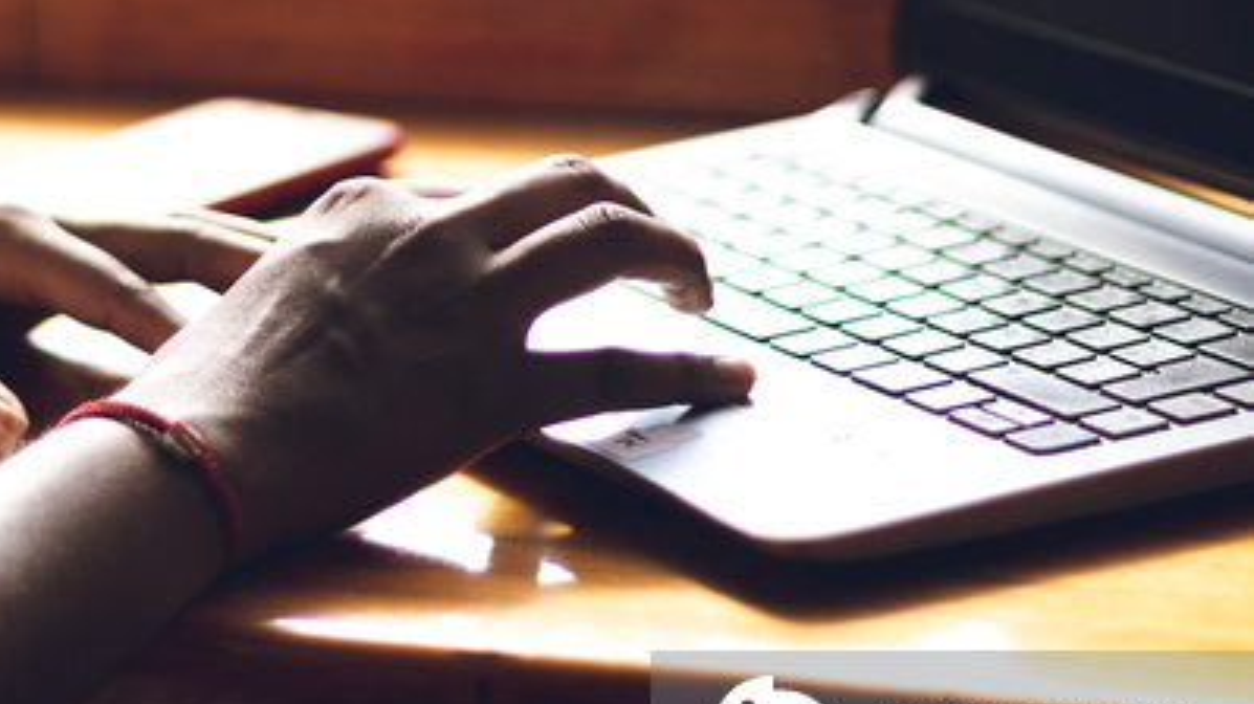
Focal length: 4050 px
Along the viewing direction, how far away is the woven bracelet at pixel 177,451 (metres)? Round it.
1.15 m.
